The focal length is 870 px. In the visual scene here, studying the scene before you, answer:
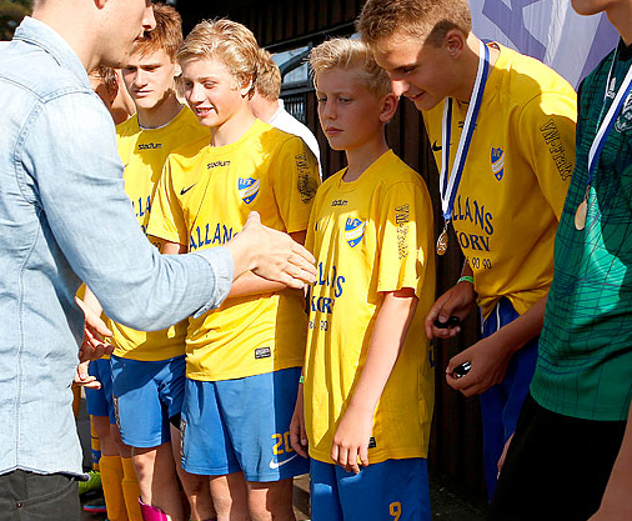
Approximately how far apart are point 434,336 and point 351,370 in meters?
0.28

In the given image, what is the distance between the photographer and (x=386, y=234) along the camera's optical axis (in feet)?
8.74

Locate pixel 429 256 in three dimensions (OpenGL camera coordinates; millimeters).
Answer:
(347, 12, -2701)

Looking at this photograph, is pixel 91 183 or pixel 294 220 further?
pixel 294 220

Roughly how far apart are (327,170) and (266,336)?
3682 mm

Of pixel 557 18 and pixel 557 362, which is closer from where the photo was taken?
pixel 557 362

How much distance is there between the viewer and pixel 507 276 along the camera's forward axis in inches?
95.7

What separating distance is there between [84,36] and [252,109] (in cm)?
191

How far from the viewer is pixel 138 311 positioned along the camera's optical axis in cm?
182

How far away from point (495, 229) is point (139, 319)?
1.05m

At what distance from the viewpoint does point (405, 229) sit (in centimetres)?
265

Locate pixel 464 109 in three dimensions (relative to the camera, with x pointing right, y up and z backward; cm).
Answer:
(43, 44, -255)

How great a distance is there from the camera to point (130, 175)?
384 centimetres

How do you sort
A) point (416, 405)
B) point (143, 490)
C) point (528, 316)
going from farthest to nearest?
point (143, 490) > point (416, 405) > point (528, 316)

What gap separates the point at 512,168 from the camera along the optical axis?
236 centimetres

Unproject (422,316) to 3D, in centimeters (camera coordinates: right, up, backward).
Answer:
(33, -18, -275)

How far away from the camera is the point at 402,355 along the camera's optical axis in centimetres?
274

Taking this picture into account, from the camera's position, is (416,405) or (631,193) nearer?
(631,193)

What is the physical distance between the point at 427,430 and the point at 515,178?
89cm

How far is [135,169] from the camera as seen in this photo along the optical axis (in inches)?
151

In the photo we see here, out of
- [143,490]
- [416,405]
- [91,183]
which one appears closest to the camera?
[91,183]

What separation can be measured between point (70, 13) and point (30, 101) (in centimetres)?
31

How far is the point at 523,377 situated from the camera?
2396 millimetres
